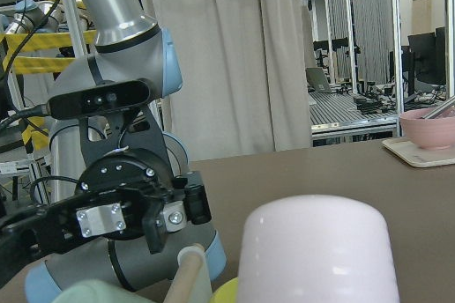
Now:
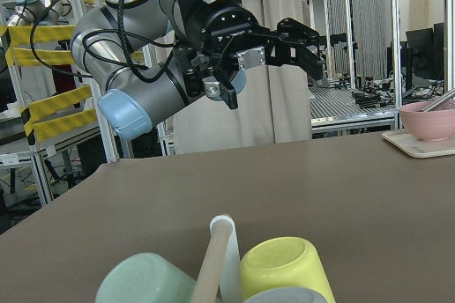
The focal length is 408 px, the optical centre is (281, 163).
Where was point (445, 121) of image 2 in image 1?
[447, 128]
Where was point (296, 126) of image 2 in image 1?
[296, 133]
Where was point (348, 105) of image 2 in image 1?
[350, 111]
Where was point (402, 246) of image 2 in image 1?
[400, 265]
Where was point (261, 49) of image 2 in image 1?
moved
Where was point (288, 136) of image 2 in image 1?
[288, 143]
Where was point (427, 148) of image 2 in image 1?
[428, 157]
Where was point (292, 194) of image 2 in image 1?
hidden
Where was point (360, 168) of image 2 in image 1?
[358, 179]
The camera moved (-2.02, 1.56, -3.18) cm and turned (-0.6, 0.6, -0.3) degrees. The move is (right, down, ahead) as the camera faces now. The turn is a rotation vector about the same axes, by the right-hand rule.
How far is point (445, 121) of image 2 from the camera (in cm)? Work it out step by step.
In image 1: (447, 128)
Lens distortion: small
Without the rotation = (447, 128) rotated by (0.6, -0.6, 0.3) degrees = (442, 125)
Parallax in y = 125 - 121 = 4 px, too small to triangulate
Estimated depth ≈ 112.0 cm
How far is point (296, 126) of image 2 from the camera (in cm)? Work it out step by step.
In image 1: (296, 133)
Lens distortion: small
Without the rotation = (296, 133) rotated by (0.6, -0.6, 0.3) degrees = (292, 129)
Parallax in x = 292 - 296 = -4 px, too small to triangulate
Estimated depth ≈ 193.3 cm
